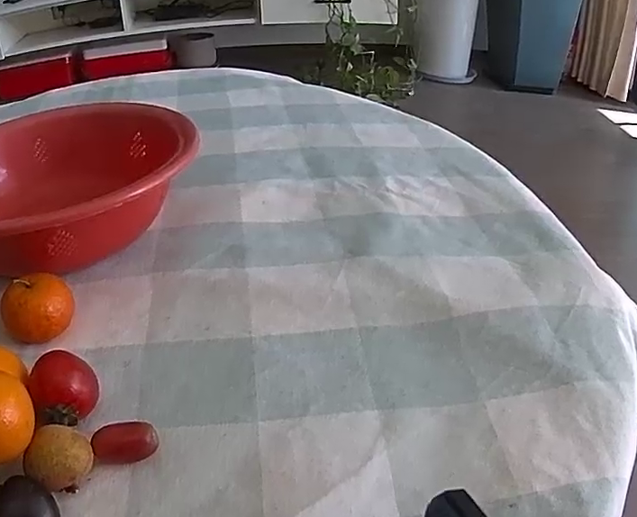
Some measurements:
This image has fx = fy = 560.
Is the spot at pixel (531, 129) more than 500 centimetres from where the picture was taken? No.
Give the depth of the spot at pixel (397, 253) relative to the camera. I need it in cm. 33.4 centimetres.
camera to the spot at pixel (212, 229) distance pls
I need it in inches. 13.6 inches.
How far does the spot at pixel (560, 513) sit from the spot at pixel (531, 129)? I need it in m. 2.169 metres.
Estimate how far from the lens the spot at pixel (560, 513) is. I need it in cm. 19.4 centimetres.
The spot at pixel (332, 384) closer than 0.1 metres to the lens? No.
